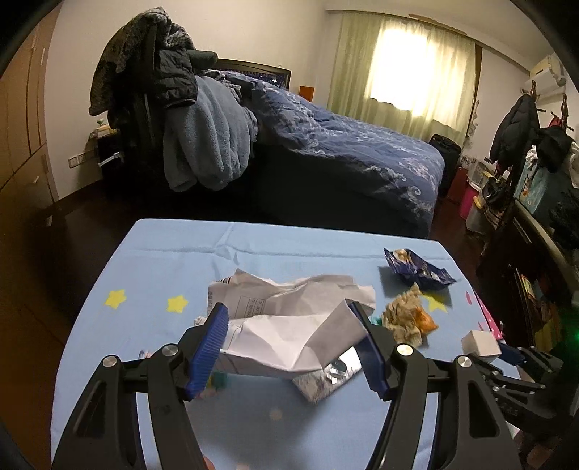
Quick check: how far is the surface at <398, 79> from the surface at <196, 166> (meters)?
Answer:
3.175 m.
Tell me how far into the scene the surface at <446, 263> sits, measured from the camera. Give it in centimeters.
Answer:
33.3 cm.
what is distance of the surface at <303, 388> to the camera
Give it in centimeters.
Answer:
15.4 cm.
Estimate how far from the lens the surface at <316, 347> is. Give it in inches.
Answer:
3.9 in.
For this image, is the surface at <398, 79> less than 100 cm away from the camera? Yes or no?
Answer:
No.
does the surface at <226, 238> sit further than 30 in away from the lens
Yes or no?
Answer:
No.
